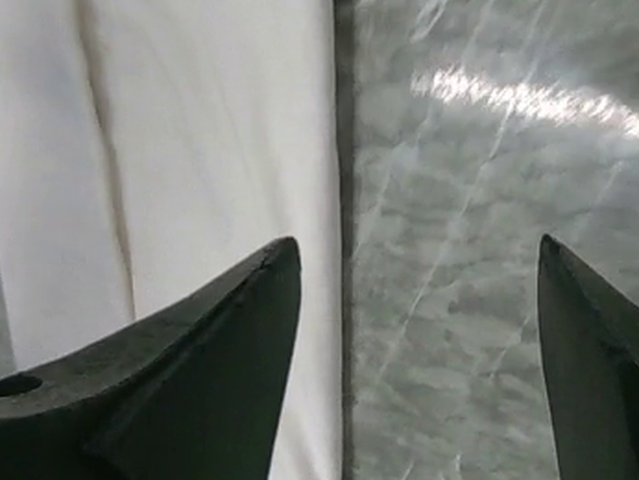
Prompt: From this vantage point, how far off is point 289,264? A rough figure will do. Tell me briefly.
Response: The depth of point 289,264 is 6 in.

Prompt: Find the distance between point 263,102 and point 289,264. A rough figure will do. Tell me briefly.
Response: Going straight from point 263,102 to point 289,264 covers 5 in.

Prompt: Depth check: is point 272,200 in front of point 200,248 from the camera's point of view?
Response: yes

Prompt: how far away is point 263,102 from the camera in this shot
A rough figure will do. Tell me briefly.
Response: The camera is separated from point 263,102 by 11 in.

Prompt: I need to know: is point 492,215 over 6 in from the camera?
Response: yes

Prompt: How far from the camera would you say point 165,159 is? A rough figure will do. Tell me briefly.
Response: The estimated depth of point 165,159 from the camera is 13 in.

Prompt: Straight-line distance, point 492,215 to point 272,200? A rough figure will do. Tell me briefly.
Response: The direct distance between point 492,215 and point 272,200 works out to 4 in.

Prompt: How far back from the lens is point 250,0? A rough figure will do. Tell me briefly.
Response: Along the camera's viewing axis, point 250,0 is 10 in out.

